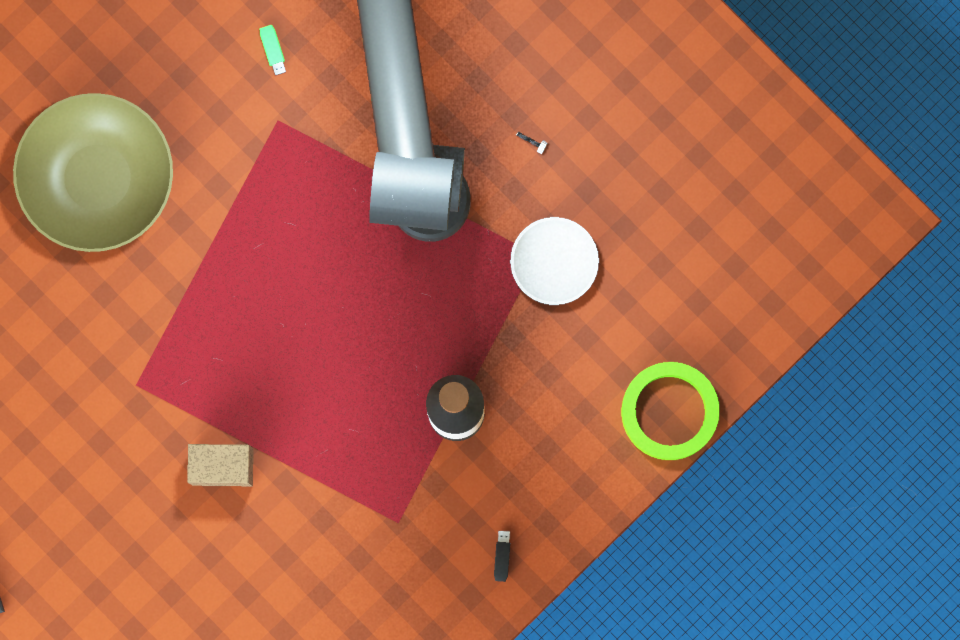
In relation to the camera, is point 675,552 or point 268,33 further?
point 675,552

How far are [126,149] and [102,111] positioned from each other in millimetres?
49

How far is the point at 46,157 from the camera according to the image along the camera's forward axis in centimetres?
367.6

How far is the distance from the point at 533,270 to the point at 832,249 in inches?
12.75

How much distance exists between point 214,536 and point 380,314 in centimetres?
29.8

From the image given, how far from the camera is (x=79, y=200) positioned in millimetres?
3679

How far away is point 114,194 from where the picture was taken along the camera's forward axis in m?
3.680

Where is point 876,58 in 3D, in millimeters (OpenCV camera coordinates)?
(517, -341, 4437)

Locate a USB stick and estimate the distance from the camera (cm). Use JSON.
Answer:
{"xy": [272, 49], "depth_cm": 369.0}

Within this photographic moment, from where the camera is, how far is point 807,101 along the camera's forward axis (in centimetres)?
369.0

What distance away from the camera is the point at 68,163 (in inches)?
145.01

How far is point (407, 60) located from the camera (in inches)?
125.01

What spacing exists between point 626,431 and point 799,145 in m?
0.364

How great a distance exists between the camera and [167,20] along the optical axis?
3702mm

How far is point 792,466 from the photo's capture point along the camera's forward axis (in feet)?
14.385

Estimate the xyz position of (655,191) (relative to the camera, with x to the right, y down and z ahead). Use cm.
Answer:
(19.0, -13.9, 368.1)

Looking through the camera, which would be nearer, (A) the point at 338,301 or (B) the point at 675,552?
(A) the point at 338,301
